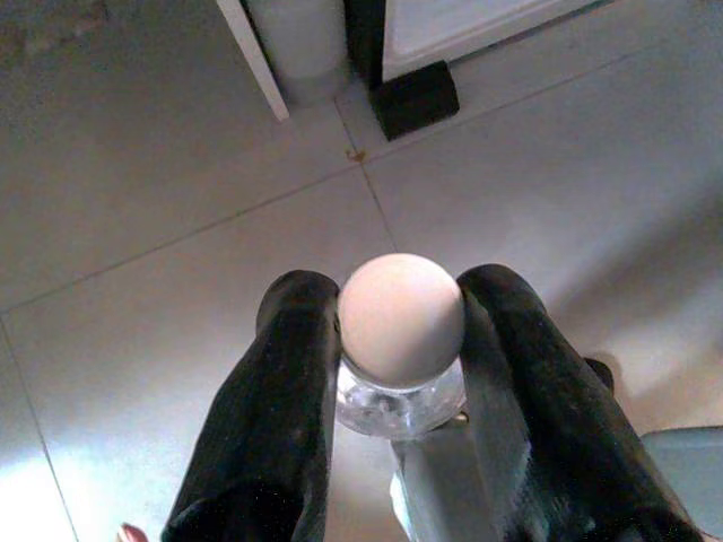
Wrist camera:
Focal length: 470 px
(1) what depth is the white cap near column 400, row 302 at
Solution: 0.092 m.
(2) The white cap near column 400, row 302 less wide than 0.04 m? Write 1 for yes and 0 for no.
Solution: 1
